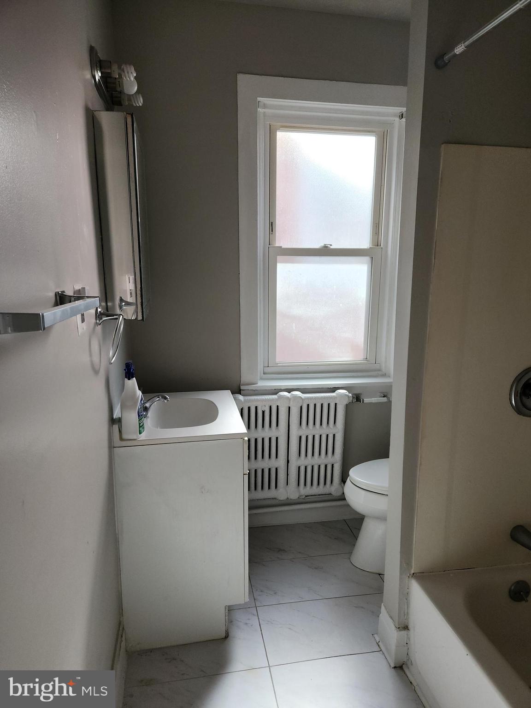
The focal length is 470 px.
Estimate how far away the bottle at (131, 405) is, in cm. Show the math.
Opposite edges: (131, 362), (131, 440)
Real size ≈ 26.9 cm
Size in the image = 440 - 362 = 78 px
Depth = focal length × real size / size in the image = 470 × 26.9 / 78 = 162.1 cm
